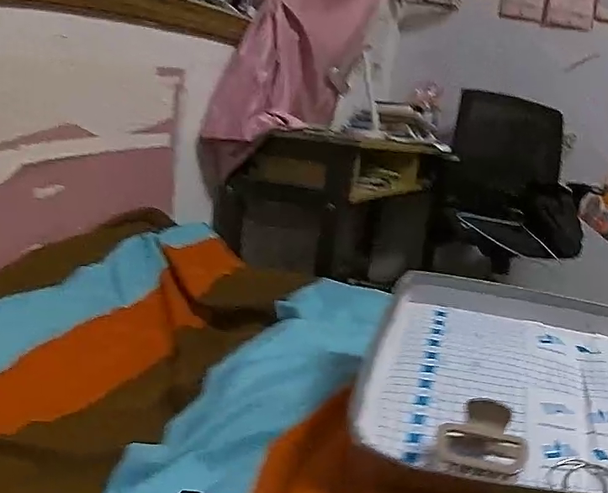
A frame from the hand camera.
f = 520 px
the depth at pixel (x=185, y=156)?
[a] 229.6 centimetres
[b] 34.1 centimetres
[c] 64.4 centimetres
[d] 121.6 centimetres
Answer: [d]
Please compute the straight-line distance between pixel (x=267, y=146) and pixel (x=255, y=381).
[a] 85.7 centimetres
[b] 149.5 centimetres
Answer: [a]
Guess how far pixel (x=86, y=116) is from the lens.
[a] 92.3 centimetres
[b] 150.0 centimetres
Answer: [a]
